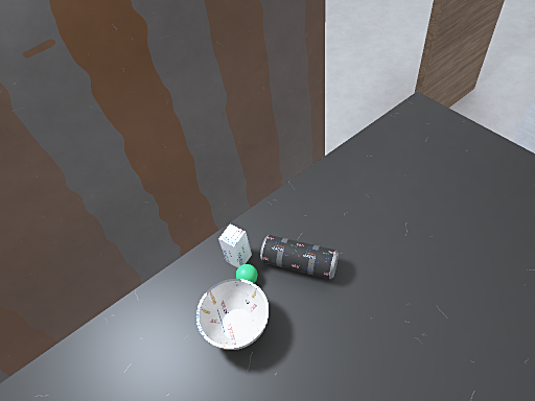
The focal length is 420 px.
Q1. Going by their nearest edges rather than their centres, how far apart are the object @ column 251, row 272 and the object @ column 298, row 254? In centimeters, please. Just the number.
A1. 1.8

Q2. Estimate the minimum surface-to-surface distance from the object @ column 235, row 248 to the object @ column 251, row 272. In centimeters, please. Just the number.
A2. 0.7

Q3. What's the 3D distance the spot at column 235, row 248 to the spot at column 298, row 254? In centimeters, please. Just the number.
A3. 11.1

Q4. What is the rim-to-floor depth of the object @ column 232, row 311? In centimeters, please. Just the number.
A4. 5.2

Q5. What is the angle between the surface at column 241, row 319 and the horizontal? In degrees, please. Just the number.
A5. 0

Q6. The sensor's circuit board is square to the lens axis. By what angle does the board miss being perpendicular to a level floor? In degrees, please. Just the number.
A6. 52

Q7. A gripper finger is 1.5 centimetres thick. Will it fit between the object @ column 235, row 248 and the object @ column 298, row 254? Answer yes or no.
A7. yes

